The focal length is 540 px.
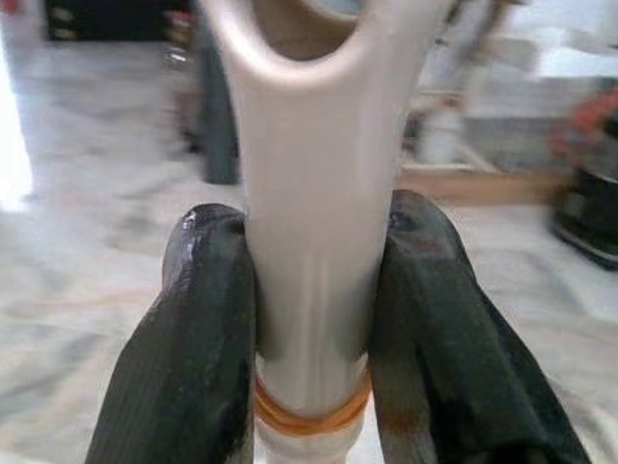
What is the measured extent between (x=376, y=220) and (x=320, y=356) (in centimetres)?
2.7

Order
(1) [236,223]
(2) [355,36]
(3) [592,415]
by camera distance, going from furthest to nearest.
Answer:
(3) [592,415], (1) [236,223], (2) [355,36]

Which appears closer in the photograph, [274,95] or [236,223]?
[274,95]

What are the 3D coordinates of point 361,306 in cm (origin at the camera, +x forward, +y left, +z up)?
(8.3, -0.8, -1.1)

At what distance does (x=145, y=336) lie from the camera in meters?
0.074

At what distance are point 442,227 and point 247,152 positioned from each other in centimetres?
3.8

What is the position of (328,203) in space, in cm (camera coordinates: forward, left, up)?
(6.9, -0.2, 0.4)

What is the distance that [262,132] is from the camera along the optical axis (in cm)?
6.5

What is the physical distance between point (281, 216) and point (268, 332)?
0.077ft

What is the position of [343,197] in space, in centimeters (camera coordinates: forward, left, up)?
(6.8, -0.4, 0.4)

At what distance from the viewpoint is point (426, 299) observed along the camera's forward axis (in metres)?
0.070

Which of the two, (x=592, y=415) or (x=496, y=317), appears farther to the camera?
(x=592, y=415)

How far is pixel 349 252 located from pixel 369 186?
0.43 inches

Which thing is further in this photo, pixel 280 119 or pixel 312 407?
pixel 312 407

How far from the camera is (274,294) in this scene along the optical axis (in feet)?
0.266

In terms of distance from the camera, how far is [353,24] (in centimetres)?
6.5

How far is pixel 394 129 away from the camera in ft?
0.217

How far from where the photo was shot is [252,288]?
77 mm

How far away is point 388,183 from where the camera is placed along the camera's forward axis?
7.2 cm

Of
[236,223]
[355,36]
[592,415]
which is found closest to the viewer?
[355,36]

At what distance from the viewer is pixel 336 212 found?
0.070 m

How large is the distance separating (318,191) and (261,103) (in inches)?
0.52
